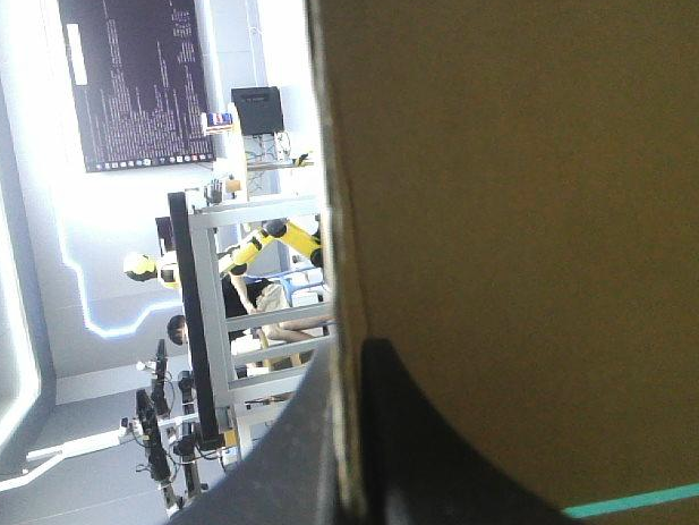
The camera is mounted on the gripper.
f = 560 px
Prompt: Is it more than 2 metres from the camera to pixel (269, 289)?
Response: Yes.

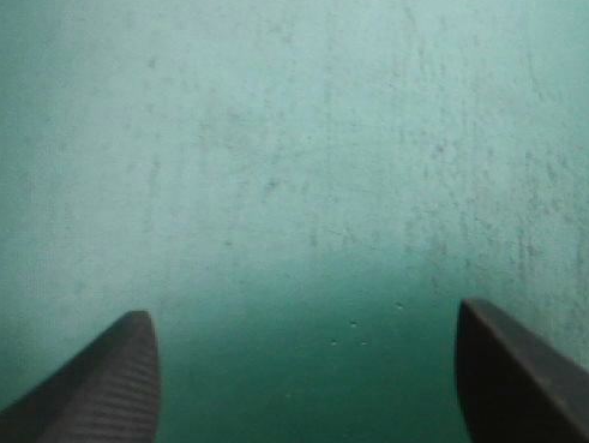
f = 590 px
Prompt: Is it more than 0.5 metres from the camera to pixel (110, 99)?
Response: No.

